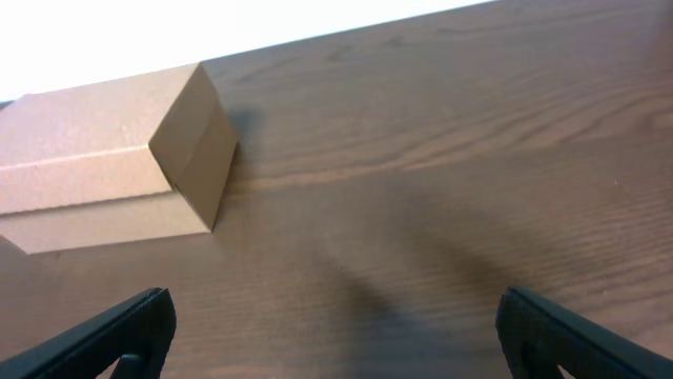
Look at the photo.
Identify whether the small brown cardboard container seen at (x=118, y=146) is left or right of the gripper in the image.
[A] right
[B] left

B

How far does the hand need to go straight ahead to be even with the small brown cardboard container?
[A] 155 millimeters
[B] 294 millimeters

A

